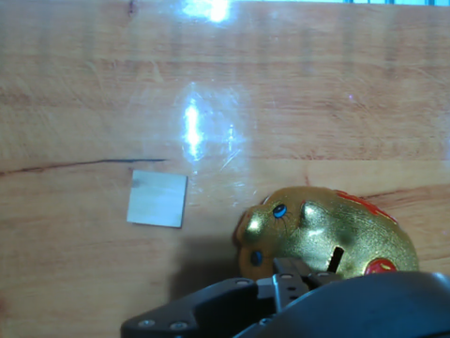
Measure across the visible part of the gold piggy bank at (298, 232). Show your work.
Actual size ≈ 14.0 cm
Edges: (235, 234), (401, 230)
Size in pixels = sqrt((401 - 235)^2 + (234 - 230)^2) = 166 px
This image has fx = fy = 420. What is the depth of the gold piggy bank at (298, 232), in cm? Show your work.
Distance = focal length * actual size / size in pixels = 420 * 14.0 / 166 = 35.4 cm
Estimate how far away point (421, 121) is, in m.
0.456
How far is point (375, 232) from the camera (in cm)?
33.9
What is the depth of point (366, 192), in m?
0.452
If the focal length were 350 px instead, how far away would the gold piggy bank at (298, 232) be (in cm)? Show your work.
Distance = focal length * actual size / size in pixels = 350 * 14.0 / 166 = 29.5 cm
